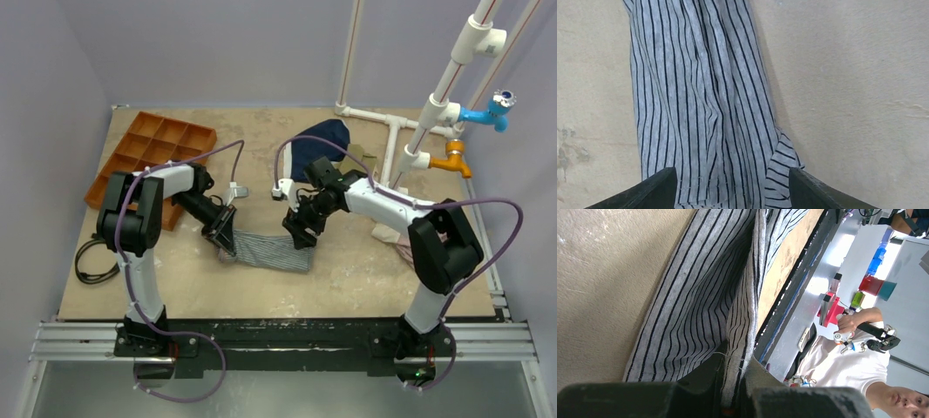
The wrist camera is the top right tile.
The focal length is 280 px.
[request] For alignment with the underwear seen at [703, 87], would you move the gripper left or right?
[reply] left
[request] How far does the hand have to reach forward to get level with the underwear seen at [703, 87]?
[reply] 55 mm
